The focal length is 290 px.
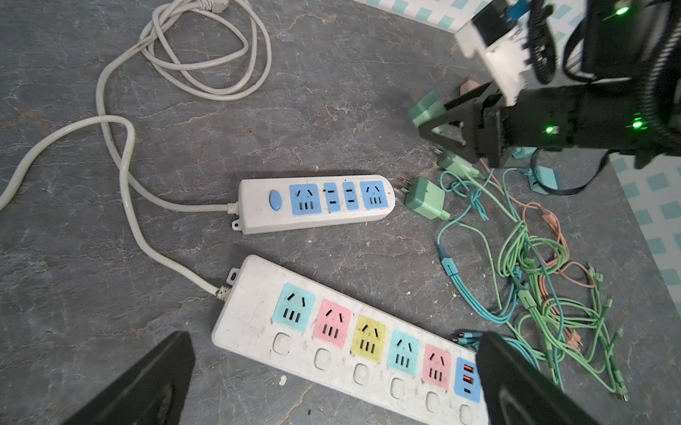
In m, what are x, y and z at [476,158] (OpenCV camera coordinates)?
(0.154, -0.058, 0.322)

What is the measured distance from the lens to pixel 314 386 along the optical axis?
0.988ft

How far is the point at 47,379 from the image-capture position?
22.9cm

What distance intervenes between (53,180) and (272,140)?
0.218 meters

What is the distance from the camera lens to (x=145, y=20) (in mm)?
338

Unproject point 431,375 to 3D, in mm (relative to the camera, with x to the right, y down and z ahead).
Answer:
(95, 159, 318)

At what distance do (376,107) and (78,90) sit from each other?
374mm

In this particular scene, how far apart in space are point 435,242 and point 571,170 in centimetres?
40.4

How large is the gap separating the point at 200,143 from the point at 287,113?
11.8 centimetres

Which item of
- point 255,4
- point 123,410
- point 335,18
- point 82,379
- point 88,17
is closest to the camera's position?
point 123,410

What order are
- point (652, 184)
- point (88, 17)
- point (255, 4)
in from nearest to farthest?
point (88, 17) < point (255, 4) < point (652, 184)

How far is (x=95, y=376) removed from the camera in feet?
0.787

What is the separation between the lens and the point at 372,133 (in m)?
0.423

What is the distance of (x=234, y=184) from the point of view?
32.6cm

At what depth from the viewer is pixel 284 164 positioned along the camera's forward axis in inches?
14.01

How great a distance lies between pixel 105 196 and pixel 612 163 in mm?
944

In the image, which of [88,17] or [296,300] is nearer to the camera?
[296,300]

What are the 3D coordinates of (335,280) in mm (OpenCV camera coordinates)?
(-6, 72, 340)

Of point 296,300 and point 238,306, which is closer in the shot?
point 238,306

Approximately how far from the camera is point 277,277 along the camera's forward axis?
28.6 centimetres

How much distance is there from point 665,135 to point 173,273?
0.437 m

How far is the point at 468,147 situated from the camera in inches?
12.63

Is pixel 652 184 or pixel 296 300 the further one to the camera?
pixel 652 184
